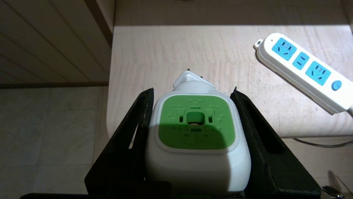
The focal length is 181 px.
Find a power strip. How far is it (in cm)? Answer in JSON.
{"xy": [303, 72], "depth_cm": 30.0}
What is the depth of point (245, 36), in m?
0.357
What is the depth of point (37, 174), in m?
1.041
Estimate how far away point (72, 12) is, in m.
0.562
